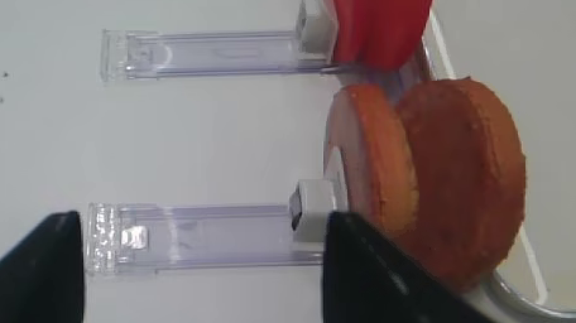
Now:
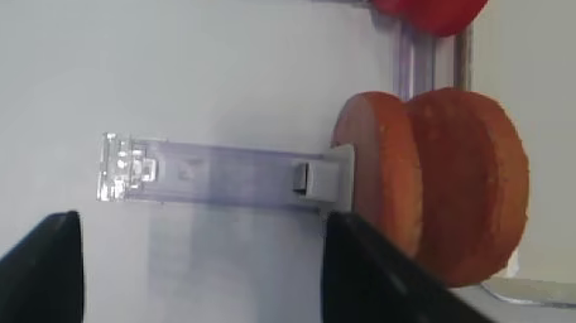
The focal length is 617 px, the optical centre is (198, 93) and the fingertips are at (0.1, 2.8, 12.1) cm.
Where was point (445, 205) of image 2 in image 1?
[443, 185]
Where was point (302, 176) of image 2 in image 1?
[297, 199]
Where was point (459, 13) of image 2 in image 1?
[406, 35]
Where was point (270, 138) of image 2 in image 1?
[262, 194]
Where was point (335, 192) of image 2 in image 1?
[331, 205]
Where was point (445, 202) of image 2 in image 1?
[443, 183]
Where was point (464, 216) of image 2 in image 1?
[462, 183]
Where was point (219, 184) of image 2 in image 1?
[214, 244]
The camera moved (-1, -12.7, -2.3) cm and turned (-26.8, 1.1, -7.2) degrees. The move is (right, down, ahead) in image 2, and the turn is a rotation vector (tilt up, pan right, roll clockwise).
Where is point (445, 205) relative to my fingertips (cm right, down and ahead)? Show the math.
Match in image 1: (443, 185)
Lens distortion: small
Corrected for the turn = (443, 185) rotated by (26.8, -1.1, 7.2) degrees = (441, -79)
Shift in y = -79 - 205 = -284 px
Pixels from centre = -79 - 93 = -172 px
Depth = (focal length · move down - pixels from centre · move ahead) / shift = (617 · (-12.7) - (-172) · (-2.3)) / (-284) = (-7835.9 - 395.6) / (-284) = -8231.5 / (-284) = 29.0 cm
Right of the camera = (x - centre x) · depth / focal length = (445 - 198) · 29.0 / 617 = 11.6 cm
Down from the camera = (y - centre y) · depth / focal length = (205 - 93) · 29.0 / 617 = 5.3 cm
From the fingertips = (right, down, depth) - fingertips = (11.6, 5.3, 29.0) - (0.1, 2.8, 12.1) = (11.5, 2.5, 16.9) cm
Is that point where the fingertips would close? no
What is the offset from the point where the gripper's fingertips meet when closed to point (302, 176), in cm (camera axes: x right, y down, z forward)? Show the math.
Match in image 1: (297, 199)
Lens distortion: small
Corrected for the turn = (297, 199) rotated by (26.8, -1.1, 7.2) degrees = (291, -84)
Shift in y = -84 - 176 = -260 px
Pixels from centre = -84 - 93 = -177 px
Depth = (focal length · move down - pixels from centre · move ahead) / shift = (617 · (-12.7) - (-177) · (-2.3)) / (-260) = (-7835.9 - 407.1) / (-260) = -8243 / (-260) = 31.7 cm
Right of the camera = (x - centre x) · depth / focal length = (302 - 198) · 31.7 / 617 = 5.3 cm
Down from the camera = (y - centre y) · depth / focal length = (176 - 93) · 31.7 / 617 = 4.3 cm
From the fingertips = (right, down, depth) - fingertips = (5.3, 4.3, 31.7) - (0.1, 2.8, 12.1) = (5.2, 1.5, 19.6) cm
Is that point where the fingertips would close? no
